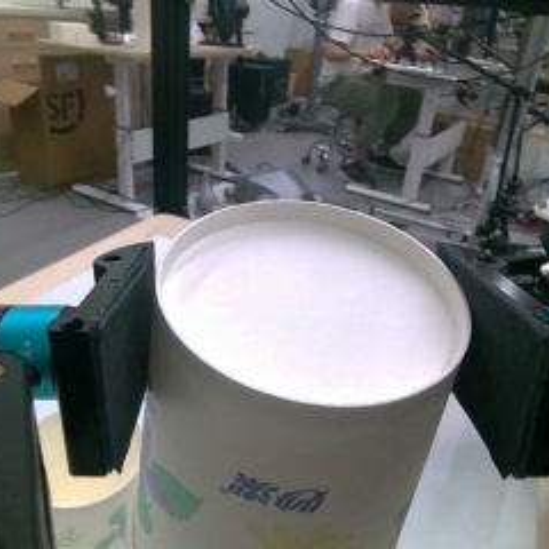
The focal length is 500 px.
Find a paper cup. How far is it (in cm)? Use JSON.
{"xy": [312, 330], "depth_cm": 8.7}
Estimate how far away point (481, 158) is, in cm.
316.6
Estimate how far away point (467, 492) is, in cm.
36.2
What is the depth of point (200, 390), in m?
0.08
